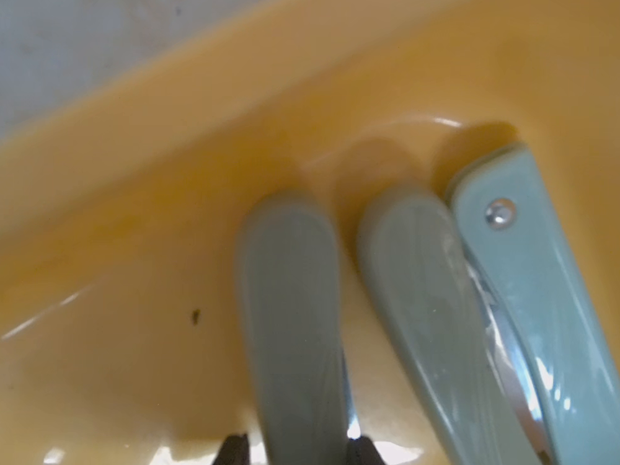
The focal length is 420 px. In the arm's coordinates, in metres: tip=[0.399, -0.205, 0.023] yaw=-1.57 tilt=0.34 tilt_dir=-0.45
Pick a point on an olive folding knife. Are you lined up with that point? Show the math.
Olive folding knife: pixel (444, 347)
Where the gripper would land: (282, 441)
Gap right in the image ~ 0.038 m
Gap up in the image ~ 0.019 m
Image right, in the arm's axes = (cos(yaw), sin(yaw)) = (cos(-1.57), sin(-1.57)) = (0.001, -1.000)
Image up, in the arm's axes = (-sin(yaw), cos(yaw)) = (1.000, 0.001)
Move = gap right * image right + gap up * image up = 0.038 * (0.001, -1.000) + 0.019 * (1.000, 0.001) = (0.019, -0.038) m
Goal = tip + move = (0.399, -0.205) + (0.019, -0.038) = (0.418, -0.243) m
Length of the move = sqrt(0.019**2 + (-0.038)**2) = 0.042 m
Lined up (within 0.02 m)? 0.042 >= 0.02, so no
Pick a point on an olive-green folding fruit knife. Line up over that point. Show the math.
Olive-green folding fruit knife: pixel (294, 335)
Where the gripper would land: (282, 441)
Gap right in the image ~ 0.001 m
Gap up in the image ~ 0.029 m
Image right, in the arm's axes = (cos(yaw), sin(yaw)) = (cos(-1.57), sin(-1.57)) = (0.001, -1.000)
Image up, in the arm's axes = (-sin(yaw), cos(yaw)) = (1.000, 0.001)
Move = gap right * image right + gap up * image up = 0.001 * (0.001, -1.000) + 0.029 * (1.000, 0.001) = (0.029, -0.001) m
Goal = tip + move = (0.399, -0.205) + (0.029, -0.001) = (0.428, -0.206) m
Length of the move = sqrt(0.029**2 + (-0.001)**2) = 0.029 m
Lined up before the move (within 0.02 m)? 0.029 >= 0.02, so no
